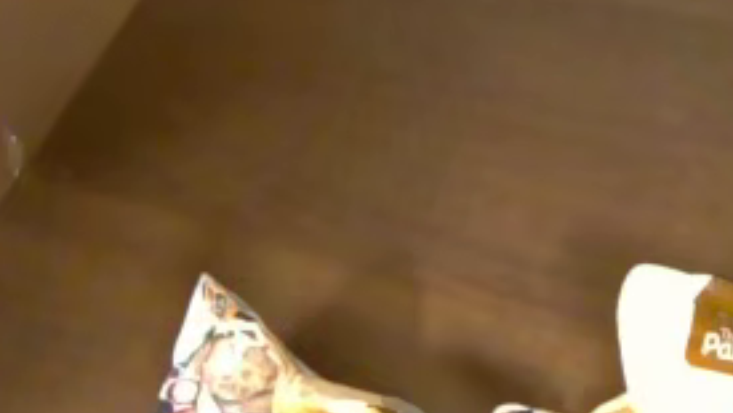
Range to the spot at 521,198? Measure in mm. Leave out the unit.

591

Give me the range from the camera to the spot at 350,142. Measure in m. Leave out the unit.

0.652

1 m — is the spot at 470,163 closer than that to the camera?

yes

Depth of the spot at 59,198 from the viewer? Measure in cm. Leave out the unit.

69.5

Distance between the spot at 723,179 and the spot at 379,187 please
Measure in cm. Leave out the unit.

23.9

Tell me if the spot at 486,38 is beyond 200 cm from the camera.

no

